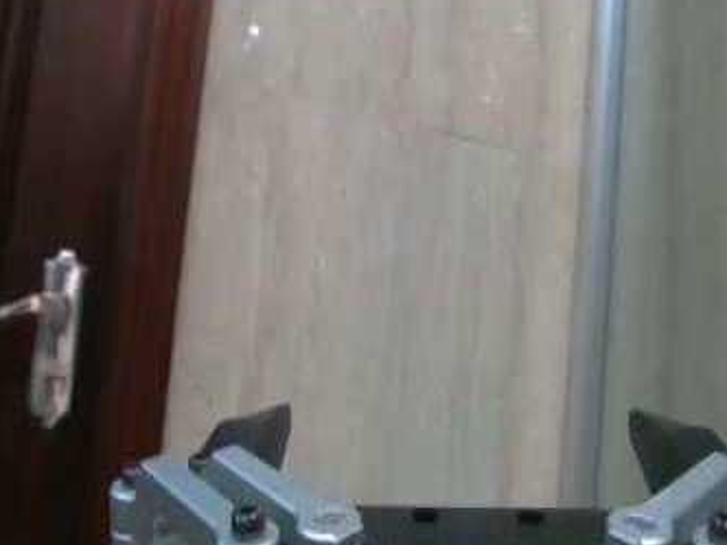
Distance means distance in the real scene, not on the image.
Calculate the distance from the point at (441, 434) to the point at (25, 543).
19 inches
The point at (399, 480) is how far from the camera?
34 inches
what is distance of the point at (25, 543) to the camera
33 inches
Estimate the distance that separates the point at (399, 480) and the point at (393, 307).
6 inches
